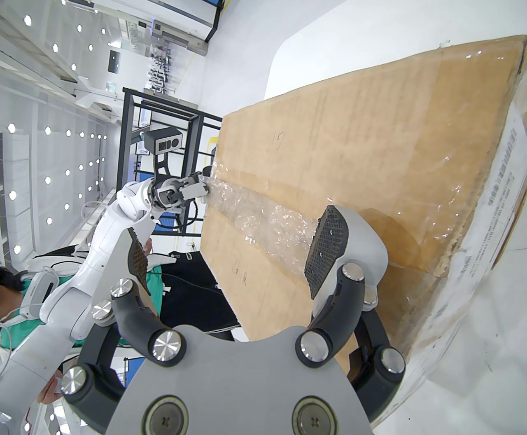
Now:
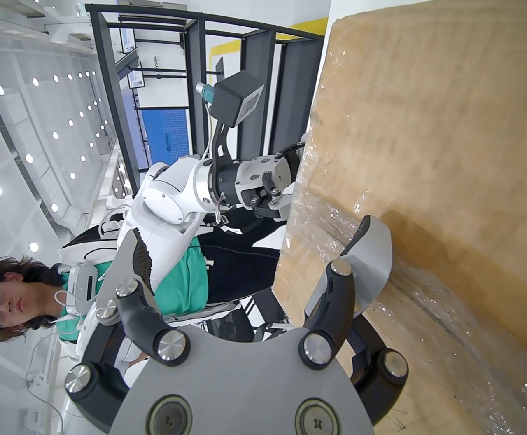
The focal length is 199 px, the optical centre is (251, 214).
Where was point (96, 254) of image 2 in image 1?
[63, 266]
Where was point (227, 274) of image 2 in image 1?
[179, 306]
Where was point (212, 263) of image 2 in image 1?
[167, 292]
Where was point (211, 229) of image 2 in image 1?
[174, 262]
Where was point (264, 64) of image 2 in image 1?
hidden
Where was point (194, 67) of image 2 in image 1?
[191, 143]
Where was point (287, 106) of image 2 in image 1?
hidden
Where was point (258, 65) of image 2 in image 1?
hidden
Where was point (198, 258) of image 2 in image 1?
[155, 286]
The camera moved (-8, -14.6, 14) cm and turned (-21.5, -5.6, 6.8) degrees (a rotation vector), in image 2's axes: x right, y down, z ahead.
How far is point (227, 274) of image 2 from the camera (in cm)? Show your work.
Match in image 1: (179, 306)
Lens distortion: small
Corrected for the turn = (179, 306) rotated by (21.5, 5.6, -6.8) degrees = (212, 230)
Shift in y = 230 - 274 = -44 px
Pixels from centre = 230 - 214 = 16 px
Depth = (focal length × move down - pixels from centre × move ahead) / shift = (199 × (-14.6) - 16 × 14) / (-44) = (-2905.4 - 224) / (-44) = -3129.4 / (-44) = 71.1 cm
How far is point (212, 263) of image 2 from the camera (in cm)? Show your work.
Match in image 1: (167, 292)
Lens distortion: small
Corrected for the turn = (167, 292) rotated by (21.5, 5.6, -6.8) degrees = (199, 220)
Shift in y = 220 - 263 = -43 px
Pixels from centre = 220 - 214 = 6 px
Depth = (focal length × move down - pixels from centre × move ahead) / shift = (199 × (-14.6) - 6 × 14) / (-43) = (-2905.4 - 84) / (-43) = -2989.4 / (-43) = 69.5 cm
